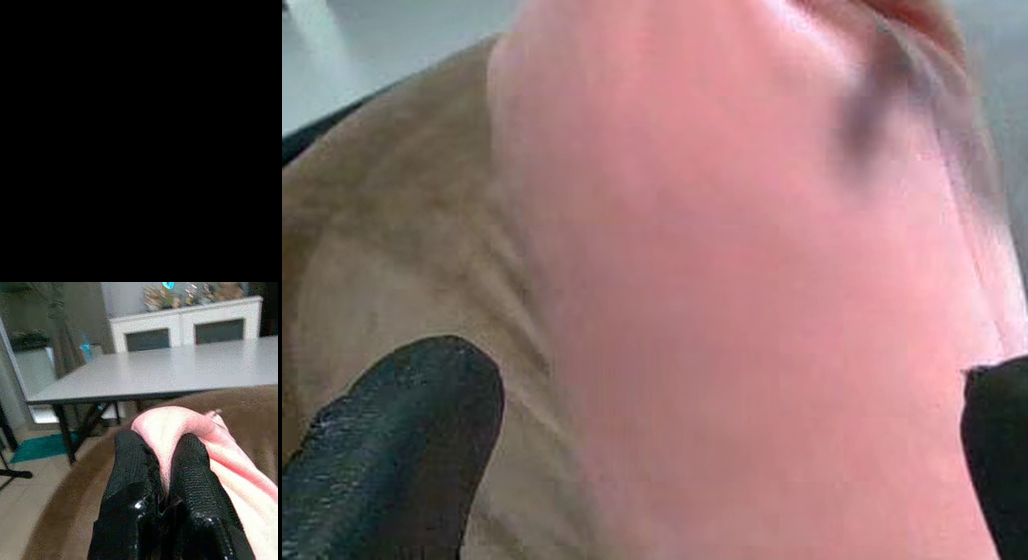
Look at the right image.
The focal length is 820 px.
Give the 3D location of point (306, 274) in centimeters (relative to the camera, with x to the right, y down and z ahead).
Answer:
(-20.5, -0.4, 48.6)

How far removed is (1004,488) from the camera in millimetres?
91

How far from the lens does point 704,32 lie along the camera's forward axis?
30.6 cm

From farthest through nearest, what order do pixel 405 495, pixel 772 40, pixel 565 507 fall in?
pixel 565 507 > pixel 772 40 > pixel 405 495

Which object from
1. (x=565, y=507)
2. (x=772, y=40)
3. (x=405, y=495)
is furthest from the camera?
(x=565, y=507)

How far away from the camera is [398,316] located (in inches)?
19.35

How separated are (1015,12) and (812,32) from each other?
0.21m

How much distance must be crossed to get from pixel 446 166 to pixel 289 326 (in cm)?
17.4

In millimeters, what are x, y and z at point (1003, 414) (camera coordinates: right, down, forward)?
(39, 15, 92)

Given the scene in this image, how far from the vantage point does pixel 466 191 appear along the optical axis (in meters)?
0.58

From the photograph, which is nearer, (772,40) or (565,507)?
(772,40)

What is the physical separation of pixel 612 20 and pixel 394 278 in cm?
25.0

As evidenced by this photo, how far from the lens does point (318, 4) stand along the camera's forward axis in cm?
105.9

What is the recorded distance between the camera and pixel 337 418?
7.6 cm

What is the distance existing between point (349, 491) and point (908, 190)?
0.26 m

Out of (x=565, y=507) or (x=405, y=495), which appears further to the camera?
(x=565, y=507)

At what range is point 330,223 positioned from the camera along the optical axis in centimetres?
51.9

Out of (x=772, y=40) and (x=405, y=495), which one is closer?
(x=405, y=495)

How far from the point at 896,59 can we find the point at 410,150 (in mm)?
382

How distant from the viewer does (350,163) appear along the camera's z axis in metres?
0.56

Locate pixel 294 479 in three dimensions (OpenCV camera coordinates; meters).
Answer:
(-0.030, 0.016, 0.067)

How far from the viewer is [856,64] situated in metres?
0.29

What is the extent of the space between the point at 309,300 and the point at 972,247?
1.175 ft
